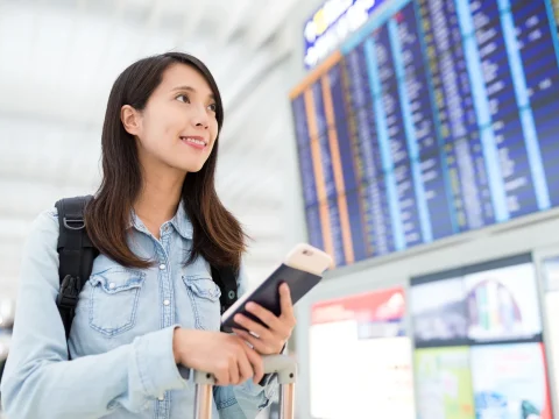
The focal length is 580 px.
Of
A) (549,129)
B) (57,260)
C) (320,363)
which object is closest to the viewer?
(57,260)

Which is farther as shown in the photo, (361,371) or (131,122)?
(361,371)

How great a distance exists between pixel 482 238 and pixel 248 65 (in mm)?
4432

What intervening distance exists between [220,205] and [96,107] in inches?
250

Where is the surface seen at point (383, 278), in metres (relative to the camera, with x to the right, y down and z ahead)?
(0.59, 0.39, 3.29)

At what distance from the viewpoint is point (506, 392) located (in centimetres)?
237

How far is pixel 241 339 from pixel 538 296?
1714 millimetres

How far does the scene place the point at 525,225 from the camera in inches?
94.4

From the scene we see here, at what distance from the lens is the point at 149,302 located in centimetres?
112

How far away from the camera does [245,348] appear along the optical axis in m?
0.94

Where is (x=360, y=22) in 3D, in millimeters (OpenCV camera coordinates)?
(495, -1143, 3535)

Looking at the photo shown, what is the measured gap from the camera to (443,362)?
2.75 metres

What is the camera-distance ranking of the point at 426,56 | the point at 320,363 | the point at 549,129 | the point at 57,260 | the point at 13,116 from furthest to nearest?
the point at 13,116 → the point at 320,363 → the point at 426,56 → the point at 549,129 → the point at 57,260

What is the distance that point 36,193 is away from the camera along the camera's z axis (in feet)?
35.5

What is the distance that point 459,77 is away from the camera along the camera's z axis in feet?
8.87

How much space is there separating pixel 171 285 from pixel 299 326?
3.14 meters

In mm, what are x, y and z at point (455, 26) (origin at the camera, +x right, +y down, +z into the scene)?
(839, -872, 2732)

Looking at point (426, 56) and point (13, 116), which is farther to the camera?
point (13, 116)

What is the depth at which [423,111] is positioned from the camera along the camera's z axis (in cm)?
295

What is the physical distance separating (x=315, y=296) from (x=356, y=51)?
166cm

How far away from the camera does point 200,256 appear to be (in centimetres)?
126

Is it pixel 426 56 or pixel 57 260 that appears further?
pixel 426 56

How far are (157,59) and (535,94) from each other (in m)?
1.66
